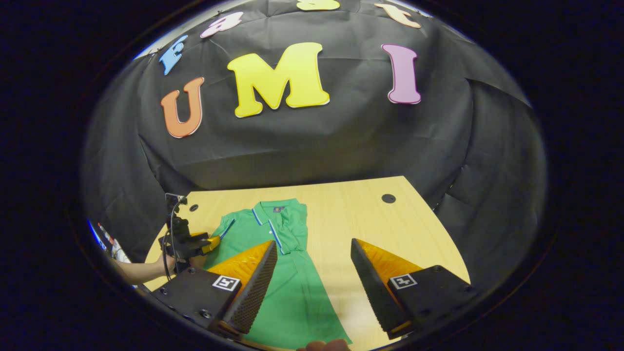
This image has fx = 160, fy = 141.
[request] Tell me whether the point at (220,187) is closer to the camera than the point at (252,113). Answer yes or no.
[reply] No
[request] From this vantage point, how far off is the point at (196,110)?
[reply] 44.3 cm
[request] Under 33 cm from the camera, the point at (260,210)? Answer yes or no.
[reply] No
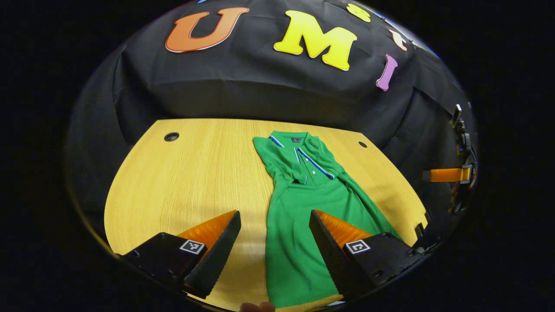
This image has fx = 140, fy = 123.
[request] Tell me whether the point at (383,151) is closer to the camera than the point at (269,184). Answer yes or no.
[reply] No
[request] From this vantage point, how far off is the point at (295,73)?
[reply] 42.3 cm
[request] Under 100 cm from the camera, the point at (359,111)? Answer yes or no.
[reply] Yes
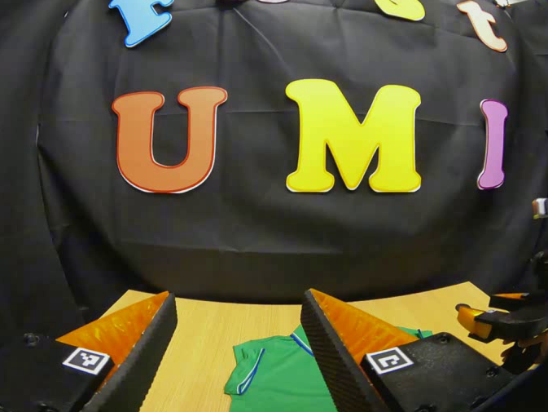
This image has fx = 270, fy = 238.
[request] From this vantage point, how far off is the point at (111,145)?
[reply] 52.8 cm
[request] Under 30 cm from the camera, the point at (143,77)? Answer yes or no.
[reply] No
